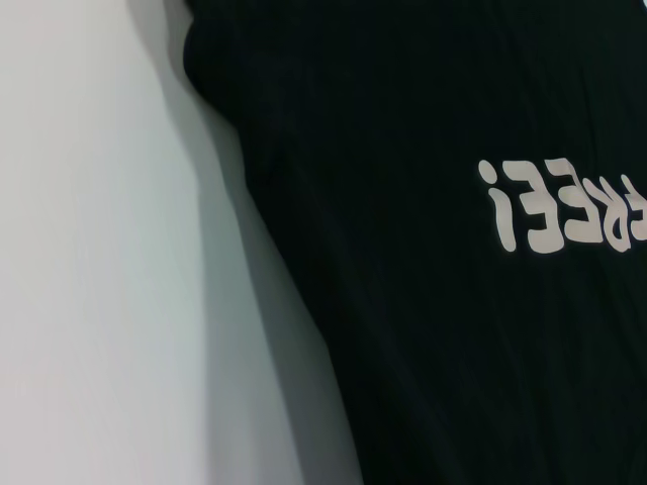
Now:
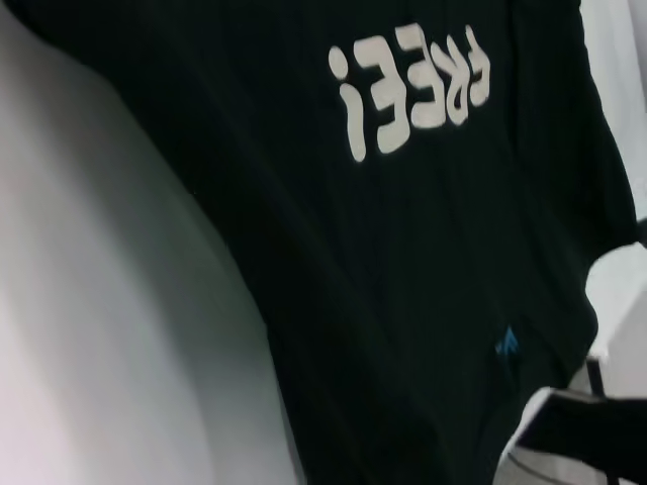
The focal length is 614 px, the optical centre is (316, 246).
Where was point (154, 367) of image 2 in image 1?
out of view
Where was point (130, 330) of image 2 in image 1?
out of view
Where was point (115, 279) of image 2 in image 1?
out of view
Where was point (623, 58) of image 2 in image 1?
out of view
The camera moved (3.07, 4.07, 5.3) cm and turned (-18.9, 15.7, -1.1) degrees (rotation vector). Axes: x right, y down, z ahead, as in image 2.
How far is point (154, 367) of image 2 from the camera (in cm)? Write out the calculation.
Same point in image 1: out of view, so can't triangulate
Depth by eye ~ 18.7 cm
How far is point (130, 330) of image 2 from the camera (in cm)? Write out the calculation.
Same point in image 1: out of view, so can't triangulate
Depth by eye ~ 18.2 cm
